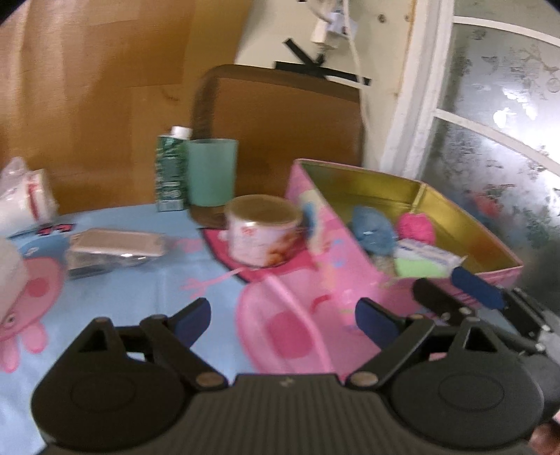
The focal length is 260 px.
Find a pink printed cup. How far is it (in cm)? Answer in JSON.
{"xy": [263, 231], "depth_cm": 27.1}
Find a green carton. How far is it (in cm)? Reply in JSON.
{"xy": [172, 172], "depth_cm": 36.1}
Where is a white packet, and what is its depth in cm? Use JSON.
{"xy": [426, 254], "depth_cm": 30.4}
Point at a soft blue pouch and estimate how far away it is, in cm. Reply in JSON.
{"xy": [372, 228], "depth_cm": 31.2}
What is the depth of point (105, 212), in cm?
34.1
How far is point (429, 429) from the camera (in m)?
0.038
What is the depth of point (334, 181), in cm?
47.2
